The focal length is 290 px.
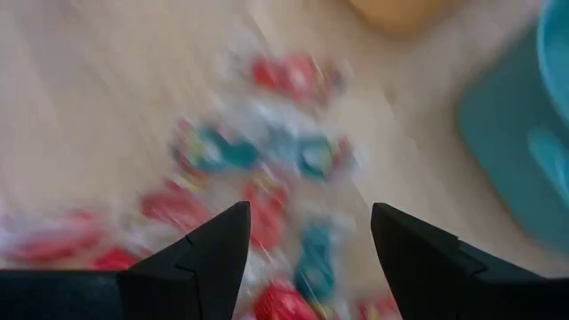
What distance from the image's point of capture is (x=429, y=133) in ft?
0.587

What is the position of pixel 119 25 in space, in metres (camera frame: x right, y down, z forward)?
(-0.109, -0.091, 0.189)

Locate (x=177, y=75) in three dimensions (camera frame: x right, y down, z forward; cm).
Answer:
(-6.9, -5.6, 18.4)

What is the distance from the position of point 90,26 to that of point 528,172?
268mm

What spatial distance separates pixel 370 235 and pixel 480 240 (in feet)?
0.218

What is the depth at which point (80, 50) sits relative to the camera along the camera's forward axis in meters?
0.186

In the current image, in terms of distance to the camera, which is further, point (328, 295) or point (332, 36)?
point (332, 36)

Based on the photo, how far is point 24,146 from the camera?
178 mm

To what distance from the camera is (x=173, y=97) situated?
0.596ft

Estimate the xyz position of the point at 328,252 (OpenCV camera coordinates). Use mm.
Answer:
(25, 53, 167)

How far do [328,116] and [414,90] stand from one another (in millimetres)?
58

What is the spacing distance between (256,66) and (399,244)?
141 mm

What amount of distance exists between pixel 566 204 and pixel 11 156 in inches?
11.77

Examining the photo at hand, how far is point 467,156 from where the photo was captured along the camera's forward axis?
0.581ft

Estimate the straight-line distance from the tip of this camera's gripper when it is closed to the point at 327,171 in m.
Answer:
0.067

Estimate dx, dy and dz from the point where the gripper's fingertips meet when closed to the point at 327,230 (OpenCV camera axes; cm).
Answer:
(1.5, 2.2, 6.1)

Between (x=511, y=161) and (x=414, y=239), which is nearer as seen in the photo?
(x=414, y=239)

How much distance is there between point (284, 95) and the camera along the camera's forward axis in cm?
18.2

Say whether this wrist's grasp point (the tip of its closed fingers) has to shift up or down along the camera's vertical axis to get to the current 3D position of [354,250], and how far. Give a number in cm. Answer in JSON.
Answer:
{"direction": "down", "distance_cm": 3.3}

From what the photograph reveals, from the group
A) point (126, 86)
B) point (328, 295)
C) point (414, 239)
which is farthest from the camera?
point (126, 86)

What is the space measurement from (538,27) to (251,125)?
137 millimetres

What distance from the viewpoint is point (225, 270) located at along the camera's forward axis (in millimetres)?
74

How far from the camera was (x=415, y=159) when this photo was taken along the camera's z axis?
6.96 inches

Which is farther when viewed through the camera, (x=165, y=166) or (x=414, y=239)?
(x=165, y=166)

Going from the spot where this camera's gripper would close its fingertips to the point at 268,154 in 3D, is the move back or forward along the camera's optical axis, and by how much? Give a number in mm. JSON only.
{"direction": "forward", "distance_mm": 57}

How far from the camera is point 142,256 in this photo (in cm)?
16.1

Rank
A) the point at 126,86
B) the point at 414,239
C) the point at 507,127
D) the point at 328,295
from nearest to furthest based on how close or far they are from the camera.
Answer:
the point at 414,239 → the point at 507,127 → the point at 328,295 → the point at 126,86
